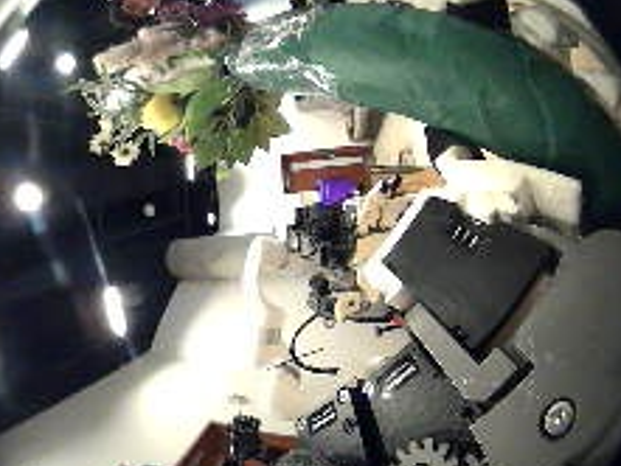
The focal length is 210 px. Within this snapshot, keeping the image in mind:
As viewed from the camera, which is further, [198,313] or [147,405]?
[198,313]

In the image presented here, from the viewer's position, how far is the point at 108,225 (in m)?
2.05

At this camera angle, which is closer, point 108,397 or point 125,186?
point 108,397

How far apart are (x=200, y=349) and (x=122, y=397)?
119.7cm

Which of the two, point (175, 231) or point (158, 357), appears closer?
point (158, 357)

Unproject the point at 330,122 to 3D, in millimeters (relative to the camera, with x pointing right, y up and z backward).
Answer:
(414, 2130, -3918)

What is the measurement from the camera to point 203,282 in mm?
3100

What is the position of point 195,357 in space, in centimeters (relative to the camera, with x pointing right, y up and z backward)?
(-141.4, -155.9, -216.2)

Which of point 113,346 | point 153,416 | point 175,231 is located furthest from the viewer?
point 175,231

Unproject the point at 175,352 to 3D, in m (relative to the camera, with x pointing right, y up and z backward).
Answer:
(-1.774, -1.585, -2.239)

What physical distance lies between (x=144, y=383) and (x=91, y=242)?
1871 millimetres

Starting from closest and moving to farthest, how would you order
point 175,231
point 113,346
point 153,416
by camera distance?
point 153,416 → point 113,346 → point 175,231

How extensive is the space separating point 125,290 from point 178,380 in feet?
4.70

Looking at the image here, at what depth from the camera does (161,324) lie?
8.613 ft

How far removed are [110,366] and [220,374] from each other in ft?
5.60

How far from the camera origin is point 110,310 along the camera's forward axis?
1.75 metres

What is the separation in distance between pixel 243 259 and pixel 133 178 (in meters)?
2.01

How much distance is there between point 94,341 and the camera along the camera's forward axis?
1589mm

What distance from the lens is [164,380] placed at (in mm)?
1846

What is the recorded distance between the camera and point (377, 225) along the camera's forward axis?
1.155 feet

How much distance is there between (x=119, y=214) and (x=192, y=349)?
2.11 metres

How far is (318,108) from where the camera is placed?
3939 mm

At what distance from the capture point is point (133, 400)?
143.6cm
